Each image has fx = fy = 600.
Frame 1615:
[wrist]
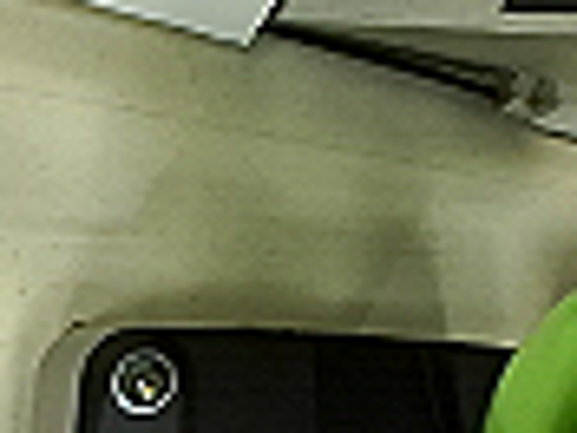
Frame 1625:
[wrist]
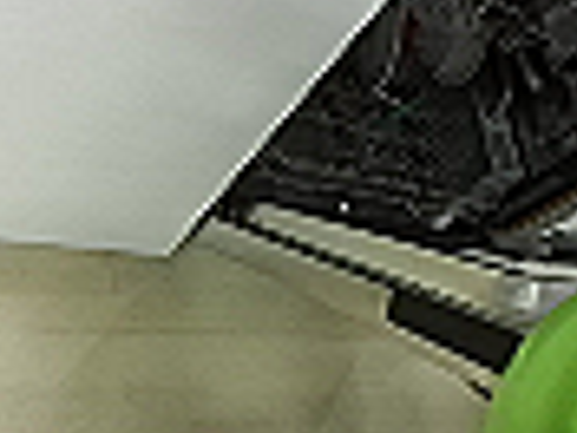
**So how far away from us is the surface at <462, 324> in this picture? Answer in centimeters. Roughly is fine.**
41 cm, roughly.

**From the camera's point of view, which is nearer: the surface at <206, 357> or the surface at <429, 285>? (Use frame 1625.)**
Should be the surface at <429, 285>.

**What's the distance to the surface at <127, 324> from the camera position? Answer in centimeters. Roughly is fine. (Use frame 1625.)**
Depth: 102 cm.

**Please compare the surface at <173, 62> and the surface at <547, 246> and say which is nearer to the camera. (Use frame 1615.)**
I'd say the surface at <173, 62>.

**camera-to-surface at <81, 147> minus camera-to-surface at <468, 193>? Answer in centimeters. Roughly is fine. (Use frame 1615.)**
My estimate is -30 cm.

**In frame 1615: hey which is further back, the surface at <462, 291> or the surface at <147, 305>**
The surface at <462, 291> is more distant.

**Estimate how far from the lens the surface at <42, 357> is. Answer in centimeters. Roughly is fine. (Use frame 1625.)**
The depth is 95 cm.

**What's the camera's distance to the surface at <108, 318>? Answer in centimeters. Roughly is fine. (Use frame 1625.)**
Estimated at 102 cm.

